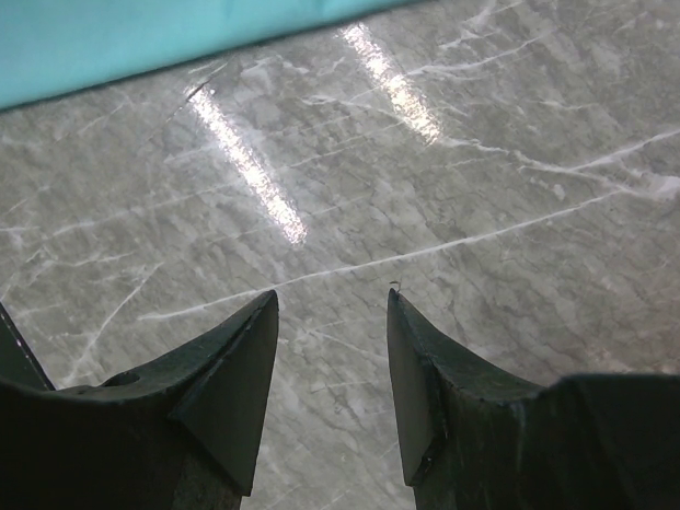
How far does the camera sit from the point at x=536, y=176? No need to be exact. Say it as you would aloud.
twenty-five centimetres
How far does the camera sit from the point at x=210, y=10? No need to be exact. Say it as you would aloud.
twenty-eight centimetres
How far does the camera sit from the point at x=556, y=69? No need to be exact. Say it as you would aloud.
twenty-four centimetres
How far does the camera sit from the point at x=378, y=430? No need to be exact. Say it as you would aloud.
twenty-eight centimetres
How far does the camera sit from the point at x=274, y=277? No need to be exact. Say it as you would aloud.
twenty-nine centimetres
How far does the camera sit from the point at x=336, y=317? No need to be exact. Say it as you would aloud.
twenty-eight centimetres
